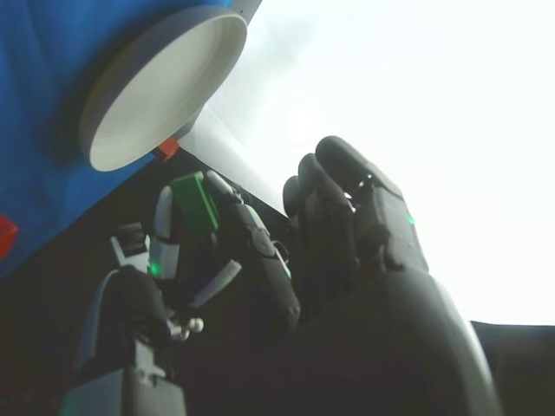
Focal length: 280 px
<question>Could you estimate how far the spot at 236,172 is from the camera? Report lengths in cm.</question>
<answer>63 cm.</answer>
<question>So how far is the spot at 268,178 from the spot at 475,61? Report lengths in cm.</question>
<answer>40 cm.</answer>
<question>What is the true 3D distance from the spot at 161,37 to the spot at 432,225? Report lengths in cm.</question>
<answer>51 cm.</answer>
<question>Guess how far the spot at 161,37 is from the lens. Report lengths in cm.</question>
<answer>19 cm.</answer>
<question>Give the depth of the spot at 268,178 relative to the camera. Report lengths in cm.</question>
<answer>61 cm.</answer>
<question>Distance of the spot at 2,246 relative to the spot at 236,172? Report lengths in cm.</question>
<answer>50 cm.</answer>
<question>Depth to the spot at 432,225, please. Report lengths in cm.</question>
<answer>54 cm.</answer>
